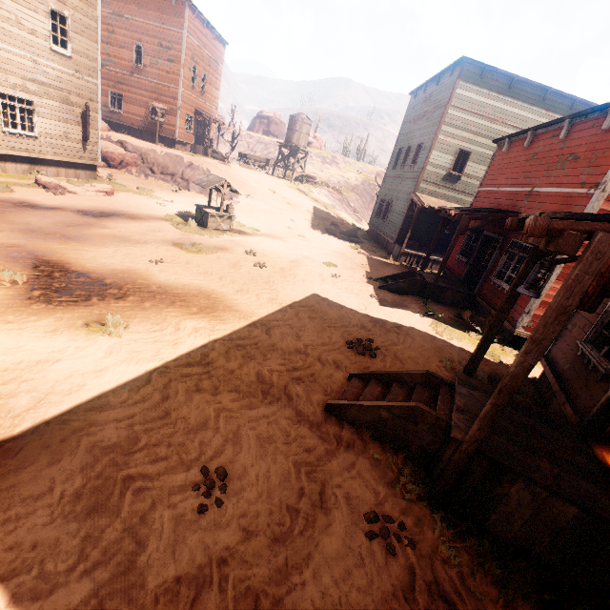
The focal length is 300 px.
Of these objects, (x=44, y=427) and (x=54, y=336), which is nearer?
(x=44, y=427)

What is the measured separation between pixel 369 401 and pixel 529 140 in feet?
41.2

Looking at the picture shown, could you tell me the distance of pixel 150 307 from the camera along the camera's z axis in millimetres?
6715

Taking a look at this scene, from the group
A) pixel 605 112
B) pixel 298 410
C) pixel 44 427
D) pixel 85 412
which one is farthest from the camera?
pixel 605 112

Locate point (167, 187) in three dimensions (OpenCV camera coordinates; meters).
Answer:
(-9.87, -8.44, 21.86)

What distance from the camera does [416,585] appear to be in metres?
3.15

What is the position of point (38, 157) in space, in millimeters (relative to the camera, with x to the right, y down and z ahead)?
(-13088, -7235, 14984)

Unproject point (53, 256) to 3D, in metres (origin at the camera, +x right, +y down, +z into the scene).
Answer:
(-6.28, -1.20, 7.62)

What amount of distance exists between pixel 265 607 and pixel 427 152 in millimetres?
20982

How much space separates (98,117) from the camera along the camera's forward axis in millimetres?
16969

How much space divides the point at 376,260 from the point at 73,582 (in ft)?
56.3

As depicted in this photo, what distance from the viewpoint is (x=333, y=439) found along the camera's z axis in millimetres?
4613

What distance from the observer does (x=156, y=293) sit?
24.2 feet

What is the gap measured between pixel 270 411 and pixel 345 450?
1.28 meters

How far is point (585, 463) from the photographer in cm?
404

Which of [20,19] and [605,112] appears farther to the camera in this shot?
[20,19]

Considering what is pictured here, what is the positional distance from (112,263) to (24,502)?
21.5ft

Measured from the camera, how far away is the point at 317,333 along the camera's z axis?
25.2 feet

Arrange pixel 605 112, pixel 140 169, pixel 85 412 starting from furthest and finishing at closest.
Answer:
pixel 140 169 > pixel 605 112 > pixel 85 412

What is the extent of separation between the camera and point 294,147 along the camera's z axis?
1277 inches

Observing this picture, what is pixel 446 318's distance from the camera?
414 inches

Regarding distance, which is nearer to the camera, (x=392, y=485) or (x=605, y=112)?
(x=392, y=485)

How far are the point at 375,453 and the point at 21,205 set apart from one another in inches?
546
